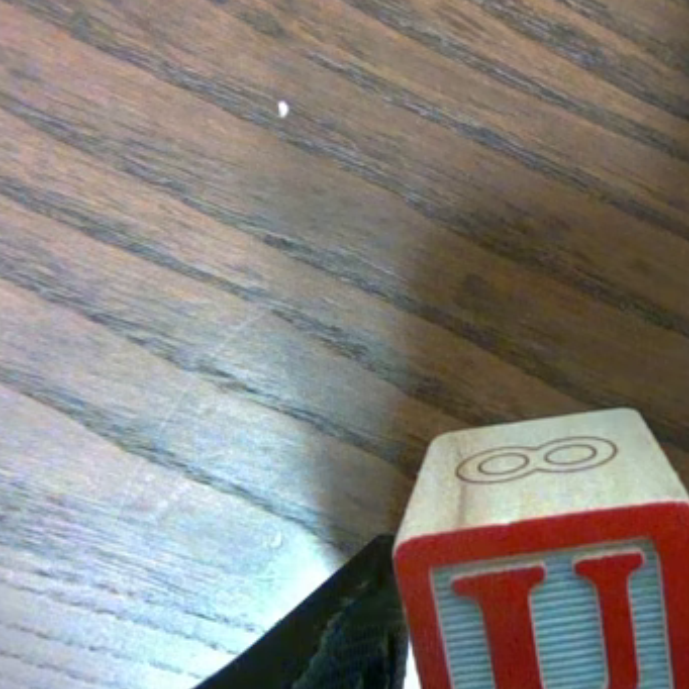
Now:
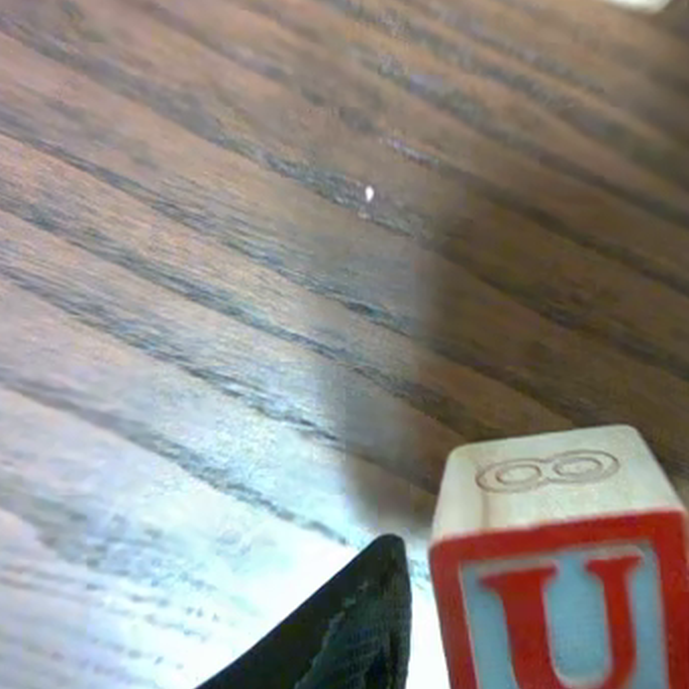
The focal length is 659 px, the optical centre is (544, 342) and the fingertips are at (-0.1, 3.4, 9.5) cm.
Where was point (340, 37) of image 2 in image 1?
out of view
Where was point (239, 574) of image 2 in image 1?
[154, 546]
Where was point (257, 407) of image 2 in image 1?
[165, 355]
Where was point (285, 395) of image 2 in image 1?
[197, 342]
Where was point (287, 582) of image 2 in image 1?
[208, 553]
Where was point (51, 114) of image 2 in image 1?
out of view
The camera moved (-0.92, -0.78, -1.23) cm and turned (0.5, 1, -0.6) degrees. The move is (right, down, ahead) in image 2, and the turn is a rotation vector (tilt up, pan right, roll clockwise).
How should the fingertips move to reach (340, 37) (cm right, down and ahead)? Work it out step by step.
Match in image 1: out of view, so can't triangulate
Estimated depth ≈ 9.1 cm
Right of the camera = (x - centre x) × depth / focal length = (340 - 544) × 9.1 / 659 = -2.8 cm
Down from the camera = (y - centre y) × depth / focal length = (37 - 342) × 9.1 / 659 = -4.2 cm
Offset = (right, down, depth) - fingertips = (-2.8, -4.2, 9.1) - (-0.1, 3.4, 9.5) = (-2.7, -7.6, -0.4) cm
Between the fingers? no
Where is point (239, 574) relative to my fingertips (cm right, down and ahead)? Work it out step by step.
Match in image 1: (154, 546)
Lens distortion: small
Without the rotation = (154, 546) rotated by (-0.5, -1, 0.6) degrees = (135, 550)
Parallax in x = 135 - 239 = -104 px
Pixels from centre = 135 - 544 = -409 px
Depth = (focal length × move right - pixels from centre × move ahead) / parallax = (659 × (-0.92) - (-409) × (-1.23)) / (-104) = (-606.28 - 503.07) / (-104) = -1109.35 / (-104) = 10.7 cm
Right of the camera = (x - centre x) × depth / focal length = (239 - 544) × 10.7 / 659 = -5.0 cm
Down from the camera = (y - centre y) × depth / focal length = (574 - 342) × 10.7 / 659 = 3.8 cm
Offset = (right, down, depth) - fingertips = (-5.0, 3.8, 10.7) - (-0.1, 3.4, 9.5) = (-4.9, 0.4, 1.2) cm
Between the fingers? maybe
